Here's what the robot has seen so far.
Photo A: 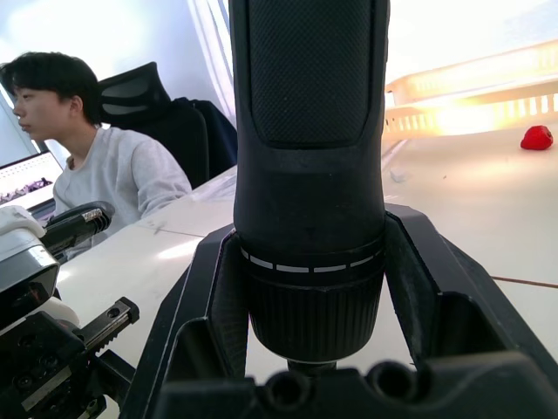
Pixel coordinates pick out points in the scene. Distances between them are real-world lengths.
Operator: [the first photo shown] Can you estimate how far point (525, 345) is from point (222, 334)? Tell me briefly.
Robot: The distance separating point (222, 334) and point (525, 345) is roughly 2.0 inches.
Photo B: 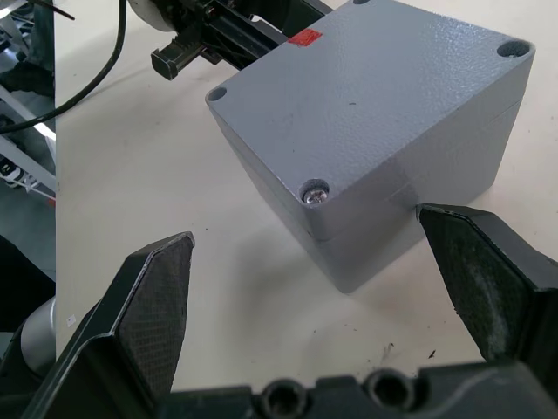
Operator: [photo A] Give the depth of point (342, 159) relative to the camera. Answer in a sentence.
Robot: Relative to the camera, point (342, 159) sits at a depth of 2.8 inches.
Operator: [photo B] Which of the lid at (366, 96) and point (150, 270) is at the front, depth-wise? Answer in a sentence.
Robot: Comparing the lid at (366, 96) and point (150, 270), the smaller distance from the camera belongs to point (150, 270).
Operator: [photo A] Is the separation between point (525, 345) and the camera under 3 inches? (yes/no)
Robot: yes
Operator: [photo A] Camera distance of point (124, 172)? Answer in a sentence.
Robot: By my estimate, point (124, 172) is 34.5 inches from the camera.
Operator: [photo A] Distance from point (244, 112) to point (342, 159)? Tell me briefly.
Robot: The distance of point (342, 159) from point (244, 112) is about 0.9 inches.
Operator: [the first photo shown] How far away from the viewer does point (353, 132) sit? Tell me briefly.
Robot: From the lens, point (353, 132) is about 2.7 inches away.
